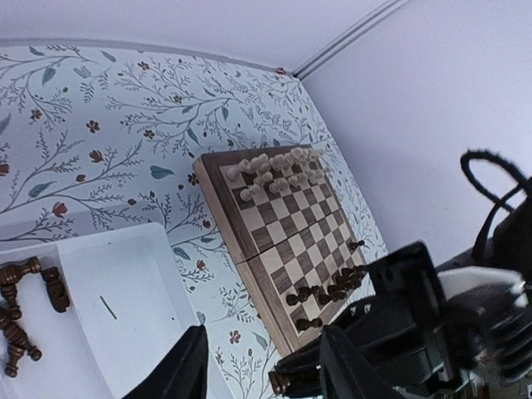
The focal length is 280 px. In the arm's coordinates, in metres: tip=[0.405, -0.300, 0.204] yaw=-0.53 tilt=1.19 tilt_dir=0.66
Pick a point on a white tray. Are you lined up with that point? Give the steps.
White tray: pixel (100, 351)
Spot straight below the gripper: (122, 341)
Gap right in the picture ≈ -0.019 m
Gap up in the picture ≈ -0.012 m
Picture right, in the arm's axes = (cos(yaw), sin(yaw)) = (cos(-0.53), sin(-0.53)) = (0.863, -0.506)
Picture up, in the arm's axes = (-sin(yaw), cos(yaw)) = (0.506, 0.863)
Move = gap right · picture right + gap up · picture up = -0.019 · (0.863, -0.506) + (-0.012) · (0.506, 0.863) = (-0.022, -0.001) m
Goal = tip + move = (0.405, -0.300) + (-0.022, -0.001) = (0.383, -0.301) m
Distance to move = √((-0.022)² + (-0.001)²) = 0.022 m
Lined up (within 0.02 m)? 0.022 ≥ 0.02, so no
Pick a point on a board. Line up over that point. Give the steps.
Board: pixel (287, 237)
Spot straight below the gripper: (122, 341)
Gap right in the picture ≈ 0.194 m
Gap up in the picture ≈ 0.163 m
Picture right, in the arm's axes = (cos(yaw), sin(yaw)) = (cos(-0.53), sin(-0.53)) = (0.863, -0.506)
Picture up, in the arm's axes = (-sin(yaw), cos(yaw)) = (0.506, 0.863)
Move = gap right · picture right + gap up · picture up = 0.194 · (0.863, -0.506) + 0.163 · (0.506, 0.863) = (0.250, 0.043) m
Goal = tip + move = (0.405, -0.300) + (0.250, 0.043) = (0.655, -0.257) m
Distance to move = √(0.250² + 0.043²) = 0.254 m
Lined up already (within 0.02 m)? 0.254 ≥ 0.02, so no
